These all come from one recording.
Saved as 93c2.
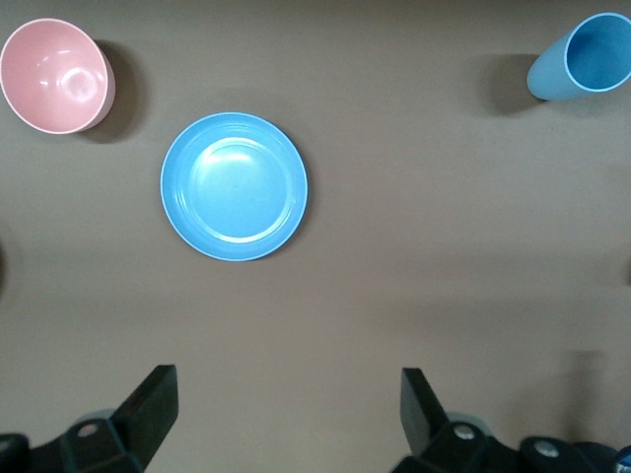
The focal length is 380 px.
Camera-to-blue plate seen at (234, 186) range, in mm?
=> 531
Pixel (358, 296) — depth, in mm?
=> 554
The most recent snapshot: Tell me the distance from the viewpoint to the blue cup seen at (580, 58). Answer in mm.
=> 467
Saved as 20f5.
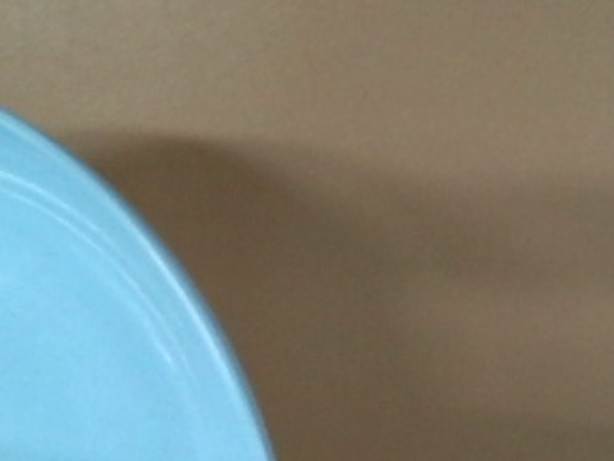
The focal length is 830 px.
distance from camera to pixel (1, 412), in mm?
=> 178
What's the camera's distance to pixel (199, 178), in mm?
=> 273
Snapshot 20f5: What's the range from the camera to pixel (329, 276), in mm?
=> 274
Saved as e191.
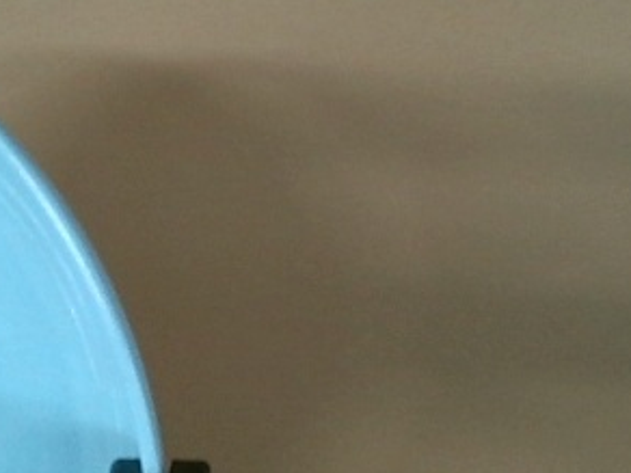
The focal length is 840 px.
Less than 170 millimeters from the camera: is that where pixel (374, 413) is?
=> No.
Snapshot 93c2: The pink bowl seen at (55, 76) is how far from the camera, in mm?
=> 503
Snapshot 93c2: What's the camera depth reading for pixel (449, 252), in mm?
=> 540
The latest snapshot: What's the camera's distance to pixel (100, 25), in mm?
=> 320
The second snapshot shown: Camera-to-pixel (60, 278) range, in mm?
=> 168
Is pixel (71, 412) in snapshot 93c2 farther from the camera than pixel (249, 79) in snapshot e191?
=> Yes.
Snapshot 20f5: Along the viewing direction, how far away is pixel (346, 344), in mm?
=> 277
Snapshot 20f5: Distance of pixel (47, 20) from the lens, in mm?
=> 270
